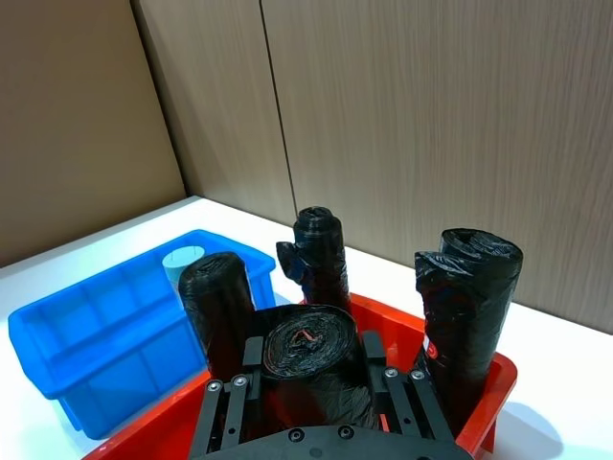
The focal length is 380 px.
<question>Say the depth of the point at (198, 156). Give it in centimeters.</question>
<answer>Its depth is about 84 cm.</answer>
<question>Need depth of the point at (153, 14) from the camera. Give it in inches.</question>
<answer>About 29 in.</answer>
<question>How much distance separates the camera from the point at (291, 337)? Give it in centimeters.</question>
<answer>I'd say 15 cm.</answer>
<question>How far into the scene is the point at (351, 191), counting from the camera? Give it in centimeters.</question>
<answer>Around 53 cm.</answer>
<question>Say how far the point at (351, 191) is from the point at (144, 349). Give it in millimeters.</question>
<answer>Close to 331 mm.</answer>
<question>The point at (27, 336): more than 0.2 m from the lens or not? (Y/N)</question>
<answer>Y</answer>
